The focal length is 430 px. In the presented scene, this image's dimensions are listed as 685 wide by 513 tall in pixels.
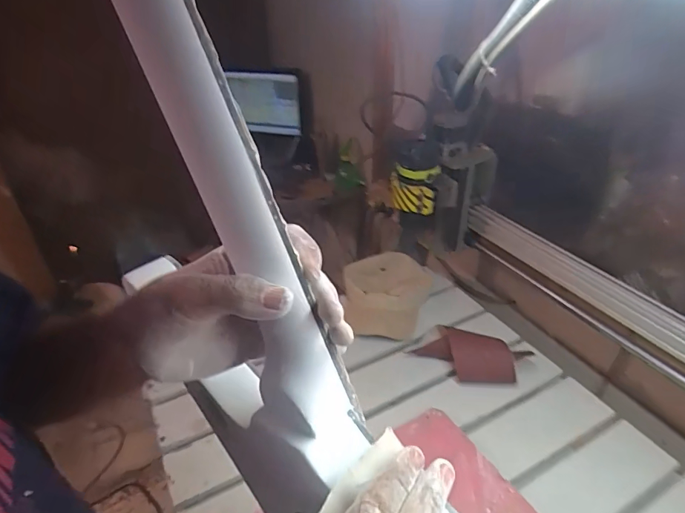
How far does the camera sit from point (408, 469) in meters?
0.235

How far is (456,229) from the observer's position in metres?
0.923

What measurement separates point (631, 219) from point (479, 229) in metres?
0.472

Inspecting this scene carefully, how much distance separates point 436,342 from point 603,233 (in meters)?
0.582

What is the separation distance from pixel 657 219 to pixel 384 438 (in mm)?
1067

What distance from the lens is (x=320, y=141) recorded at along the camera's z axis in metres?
1.553

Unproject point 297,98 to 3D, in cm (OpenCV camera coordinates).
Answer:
(-15.9, -56.8, 154.1)

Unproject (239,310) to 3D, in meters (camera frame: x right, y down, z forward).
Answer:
(-0.053, 0.028, 0.221)

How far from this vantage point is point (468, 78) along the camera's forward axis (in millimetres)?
419

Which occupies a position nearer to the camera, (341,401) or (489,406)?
(341,401)

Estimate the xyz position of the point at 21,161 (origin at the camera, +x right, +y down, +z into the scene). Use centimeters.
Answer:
(-115.5, -34.0, 154.5)

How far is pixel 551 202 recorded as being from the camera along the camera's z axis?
3.713 feet

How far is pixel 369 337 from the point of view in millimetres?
855

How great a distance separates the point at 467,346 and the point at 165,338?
65.7 centimetres

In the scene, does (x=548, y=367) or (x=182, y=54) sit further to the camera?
(x=548, y=367)

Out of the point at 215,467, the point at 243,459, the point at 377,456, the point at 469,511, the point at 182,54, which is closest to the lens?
the point at 182,54

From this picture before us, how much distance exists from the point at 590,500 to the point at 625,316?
0.901 feet

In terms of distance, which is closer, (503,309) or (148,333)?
(148,333)

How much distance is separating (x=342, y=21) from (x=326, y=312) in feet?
1.951

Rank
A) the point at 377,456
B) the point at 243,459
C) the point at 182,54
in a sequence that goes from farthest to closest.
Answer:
the point at 243,459 → the point at 377,456 → the point at 182,54

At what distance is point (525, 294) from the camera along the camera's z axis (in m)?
1.057

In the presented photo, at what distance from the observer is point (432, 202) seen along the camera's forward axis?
0.821 metres

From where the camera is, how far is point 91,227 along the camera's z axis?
5.326 ft
